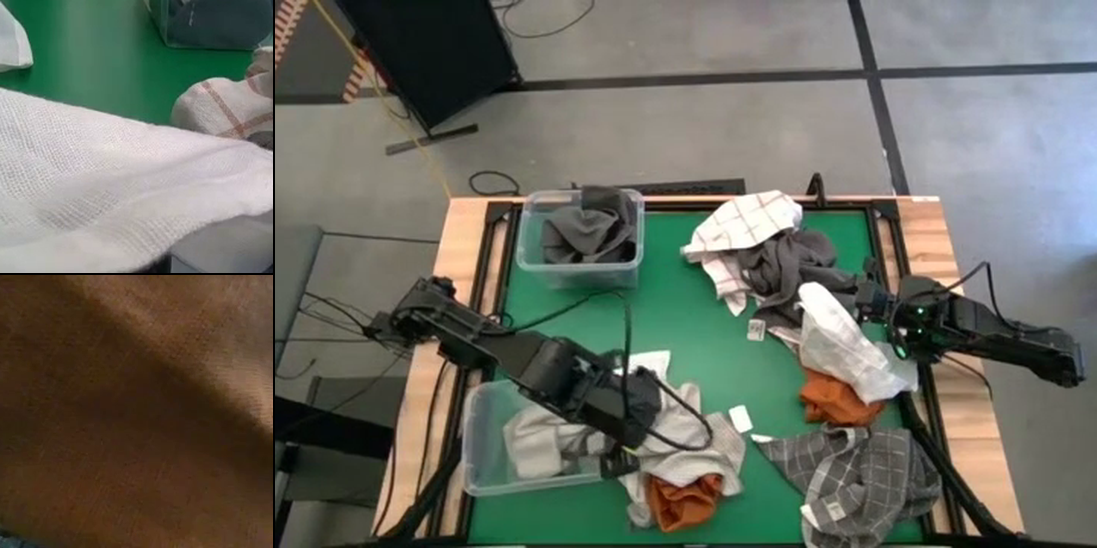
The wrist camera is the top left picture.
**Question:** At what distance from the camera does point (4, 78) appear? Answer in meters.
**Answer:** Around 0.397 m.

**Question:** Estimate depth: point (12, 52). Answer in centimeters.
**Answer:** Around 42.1 cm.

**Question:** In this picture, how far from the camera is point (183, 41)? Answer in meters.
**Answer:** Depth: 0.492 m.

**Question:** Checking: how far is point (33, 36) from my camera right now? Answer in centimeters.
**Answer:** Roughly 48.1 cm from the viewpoint.

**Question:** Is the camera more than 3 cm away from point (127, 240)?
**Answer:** Yes.

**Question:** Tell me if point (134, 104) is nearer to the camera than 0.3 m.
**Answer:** No.

